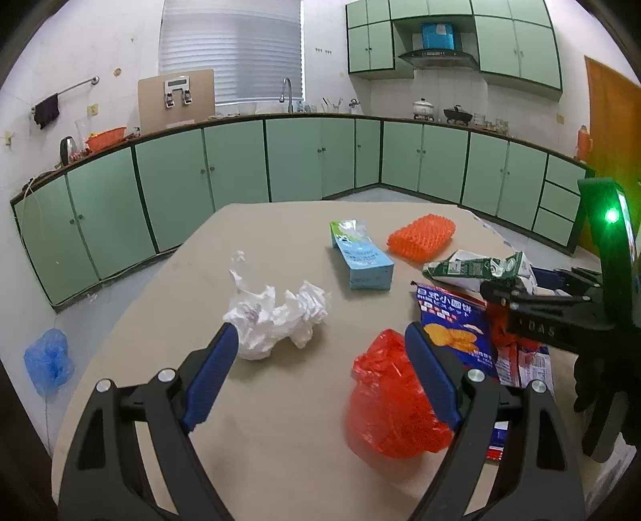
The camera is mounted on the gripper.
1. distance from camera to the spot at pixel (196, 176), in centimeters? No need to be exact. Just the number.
126
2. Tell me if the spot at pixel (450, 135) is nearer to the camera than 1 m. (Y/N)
N
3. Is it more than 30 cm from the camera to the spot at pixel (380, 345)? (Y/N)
N
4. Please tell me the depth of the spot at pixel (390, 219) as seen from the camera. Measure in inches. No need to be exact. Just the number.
17
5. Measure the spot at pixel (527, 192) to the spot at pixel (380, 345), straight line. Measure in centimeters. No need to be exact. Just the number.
212
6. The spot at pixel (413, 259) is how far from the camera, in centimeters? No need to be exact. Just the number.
31
